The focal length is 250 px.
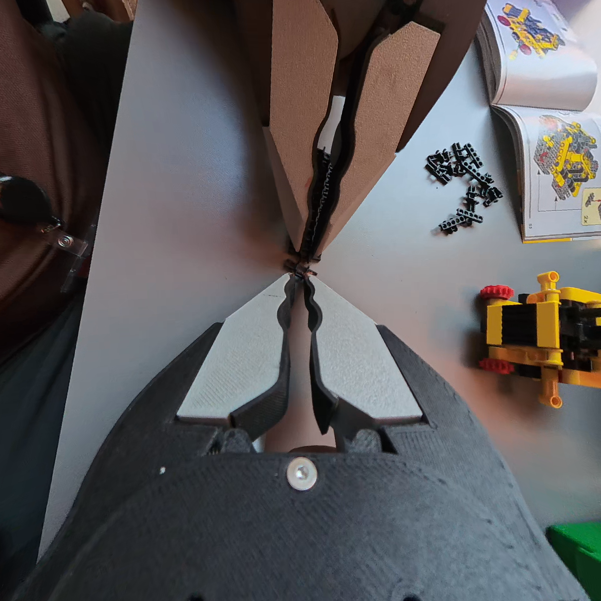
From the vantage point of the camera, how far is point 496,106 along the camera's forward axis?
204 mm

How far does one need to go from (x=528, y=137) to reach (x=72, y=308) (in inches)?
15.88

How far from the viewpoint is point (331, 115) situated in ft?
0.589

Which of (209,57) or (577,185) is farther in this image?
(577,185)

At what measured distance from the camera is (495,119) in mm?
208

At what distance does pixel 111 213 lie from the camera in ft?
0.459

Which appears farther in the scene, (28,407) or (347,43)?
(28,407)

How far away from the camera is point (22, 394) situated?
8.08 inches

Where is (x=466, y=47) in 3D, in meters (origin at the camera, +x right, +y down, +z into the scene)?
(0.064, -0.098, 0.098)

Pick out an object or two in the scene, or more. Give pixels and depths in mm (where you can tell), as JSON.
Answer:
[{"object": "open instruction booklet", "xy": [552, 123], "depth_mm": 196}, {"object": "single black track link", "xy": [300, 270]}, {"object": "chain", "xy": [322, 202]}]

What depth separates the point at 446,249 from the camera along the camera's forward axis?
0.591ft

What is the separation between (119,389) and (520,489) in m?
0.250

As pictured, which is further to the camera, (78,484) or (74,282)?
(74,282)

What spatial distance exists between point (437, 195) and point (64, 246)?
11.36 inches

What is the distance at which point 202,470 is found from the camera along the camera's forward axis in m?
0.050

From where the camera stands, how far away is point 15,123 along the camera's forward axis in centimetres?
17.3

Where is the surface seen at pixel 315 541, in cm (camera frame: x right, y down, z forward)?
(0.2, 4.0, 4.1)

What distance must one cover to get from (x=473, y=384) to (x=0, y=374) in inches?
14.67
